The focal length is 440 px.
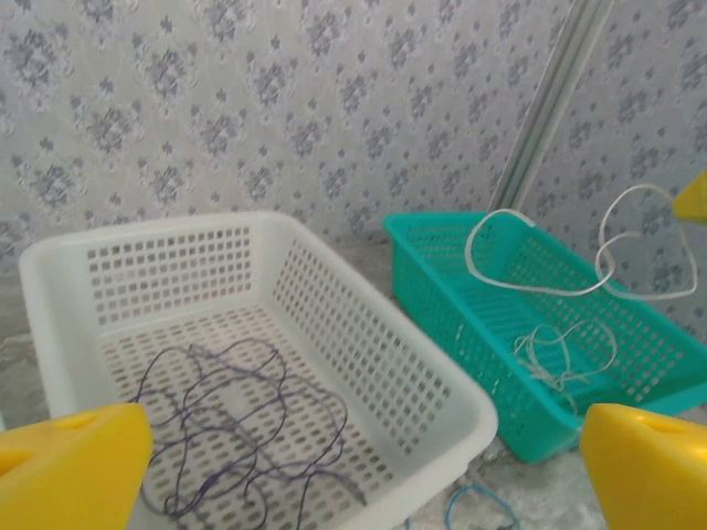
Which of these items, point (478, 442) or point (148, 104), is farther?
point (148, 104)

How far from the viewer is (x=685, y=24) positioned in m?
0.58

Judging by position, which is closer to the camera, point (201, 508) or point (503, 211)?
point (201, 508)

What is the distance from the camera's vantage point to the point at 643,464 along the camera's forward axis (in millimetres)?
75

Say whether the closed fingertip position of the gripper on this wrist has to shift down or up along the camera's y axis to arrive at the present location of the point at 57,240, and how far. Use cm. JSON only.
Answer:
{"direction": "up", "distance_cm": 5.7}

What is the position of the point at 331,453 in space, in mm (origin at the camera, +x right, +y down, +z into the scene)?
(-23, 163, 375)

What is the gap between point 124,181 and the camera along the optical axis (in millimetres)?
500

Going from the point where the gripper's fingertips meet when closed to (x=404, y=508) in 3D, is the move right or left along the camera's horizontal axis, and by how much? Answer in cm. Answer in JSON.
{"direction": "right", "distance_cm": 2.5}

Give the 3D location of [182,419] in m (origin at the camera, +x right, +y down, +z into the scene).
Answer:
(-0.150, 0.131, 0.368)

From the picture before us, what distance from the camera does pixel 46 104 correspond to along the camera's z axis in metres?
0.42

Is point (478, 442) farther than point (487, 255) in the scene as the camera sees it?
No

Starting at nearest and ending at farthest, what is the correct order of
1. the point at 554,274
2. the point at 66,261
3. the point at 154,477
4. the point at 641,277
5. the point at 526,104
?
the point at 154,477
the point at 66,261
the point at 554,274
the point at 641,277
the point at 526,104

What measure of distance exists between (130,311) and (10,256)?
7.06 inches

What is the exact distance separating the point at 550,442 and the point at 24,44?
0.59m

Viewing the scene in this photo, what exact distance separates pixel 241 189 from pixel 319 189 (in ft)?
0.38

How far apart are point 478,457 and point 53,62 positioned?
554mm

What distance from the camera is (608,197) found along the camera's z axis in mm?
688

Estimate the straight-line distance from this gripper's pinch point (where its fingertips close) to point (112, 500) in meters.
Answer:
0.05

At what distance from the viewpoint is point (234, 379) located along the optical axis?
1.364ft

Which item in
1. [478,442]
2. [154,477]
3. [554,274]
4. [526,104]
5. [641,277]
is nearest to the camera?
[478,442]

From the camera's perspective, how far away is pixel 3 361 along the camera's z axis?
385 mm

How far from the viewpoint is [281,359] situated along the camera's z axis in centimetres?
44.7

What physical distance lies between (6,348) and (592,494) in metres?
0.56

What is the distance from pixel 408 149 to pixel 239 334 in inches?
15.23

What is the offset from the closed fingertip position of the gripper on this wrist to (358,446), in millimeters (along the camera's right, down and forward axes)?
(-2, 127, 293)

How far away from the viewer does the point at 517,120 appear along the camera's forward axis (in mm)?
754

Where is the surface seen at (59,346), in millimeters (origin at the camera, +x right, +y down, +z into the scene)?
(-207, 56, 297)
